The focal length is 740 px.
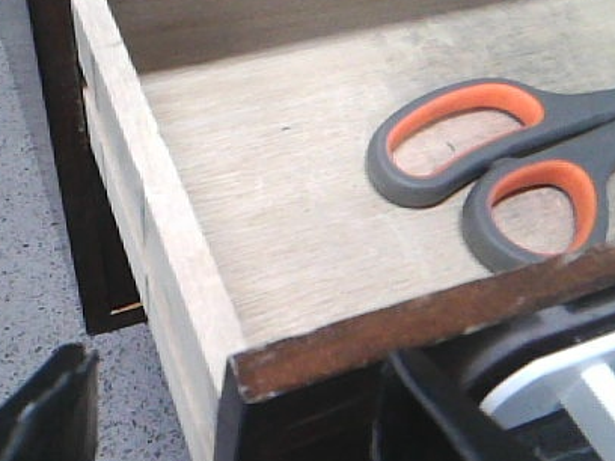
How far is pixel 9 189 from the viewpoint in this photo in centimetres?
38.7

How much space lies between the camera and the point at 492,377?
0.158 meters

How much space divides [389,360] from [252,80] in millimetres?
187

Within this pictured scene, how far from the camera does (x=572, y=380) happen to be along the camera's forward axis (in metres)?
0.165

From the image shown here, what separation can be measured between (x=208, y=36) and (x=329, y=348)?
19.4 cm

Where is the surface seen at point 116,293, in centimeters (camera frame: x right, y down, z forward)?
(-8.3, 2.7, 31.9)

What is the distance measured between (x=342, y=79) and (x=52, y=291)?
0.566ft

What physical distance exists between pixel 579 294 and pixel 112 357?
0.234m

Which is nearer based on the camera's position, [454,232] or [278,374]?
[278,374]

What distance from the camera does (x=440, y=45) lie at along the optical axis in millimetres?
308

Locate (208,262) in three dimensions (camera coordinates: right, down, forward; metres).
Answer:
(-0.021, 0.007, 0.155)

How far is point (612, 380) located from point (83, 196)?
0.185 metres

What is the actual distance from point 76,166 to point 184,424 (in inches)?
4.43

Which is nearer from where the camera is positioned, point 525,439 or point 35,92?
point 525,439

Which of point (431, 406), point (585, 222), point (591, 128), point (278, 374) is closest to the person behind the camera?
point (431, 406)

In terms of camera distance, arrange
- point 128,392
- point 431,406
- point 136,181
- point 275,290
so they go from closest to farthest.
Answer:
1. point 431,406
2. point 136,181
3. point 275,290
4. point 128,392

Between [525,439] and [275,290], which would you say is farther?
[275,290]

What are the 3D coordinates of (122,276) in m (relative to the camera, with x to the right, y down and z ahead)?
(-0.078, 0.020, 0.312)

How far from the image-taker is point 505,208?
0.258m

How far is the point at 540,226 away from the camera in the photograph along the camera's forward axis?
25.5 cm

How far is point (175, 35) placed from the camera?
0.947ft

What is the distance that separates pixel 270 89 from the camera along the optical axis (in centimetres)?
27.9

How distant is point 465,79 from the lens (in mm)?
297
